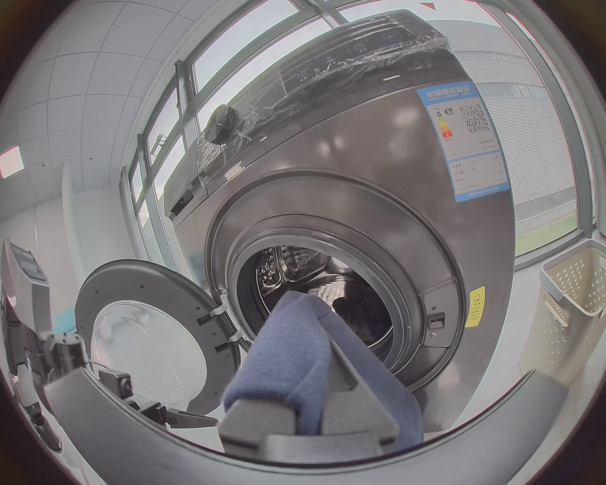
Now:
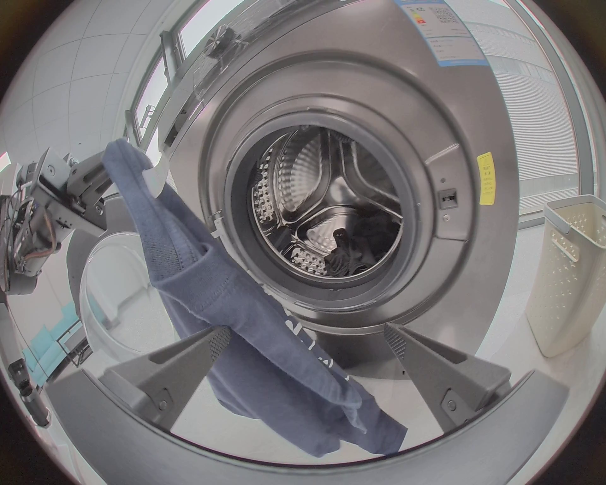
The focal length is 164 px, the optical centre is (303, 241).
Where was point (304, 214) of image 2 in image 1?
[305, 276]
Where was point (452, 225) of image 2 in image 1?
[437, 339]
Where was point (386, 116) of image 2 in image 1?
[388, 251]
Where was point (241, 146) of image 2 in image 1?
[246, 247]
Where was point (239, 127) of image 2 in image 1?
[244, 227]
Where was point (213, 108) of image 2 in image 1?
[217, 205]
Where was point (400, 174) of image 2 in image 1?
[394, 303]
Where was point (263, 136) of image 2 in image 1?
[267, 246]
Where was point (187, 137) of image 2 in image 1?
[193, 217]
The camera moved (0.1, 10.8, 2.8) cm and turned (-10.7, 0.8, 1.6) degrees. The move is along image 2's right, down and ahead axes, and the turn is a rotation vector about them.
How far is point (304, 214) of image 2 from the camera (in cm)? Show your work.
In image 1: (305, 276)
Lens distortion: small
Without the rotation = (305, 276) rotated by (10.7, -0.8, -1.6) degrees = (303, 245)
Disparity in y = 245 - 214 = 31 px
Pixels from centre = 245 - 241 = 4 px
Depth = (focal length × move down - pixels from centre × move ahead) / disparity = (164 × 10.8 - 4 × 2.8) / 31 = (1771.2 - 11.2) / 31 = 1760 / 31 = 56.8 cm
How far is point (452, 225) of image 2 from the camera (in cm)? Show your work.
In image 1: (437, 339)
Lens distortion: too large to triangulate
Depth ≈ 14.7 cm
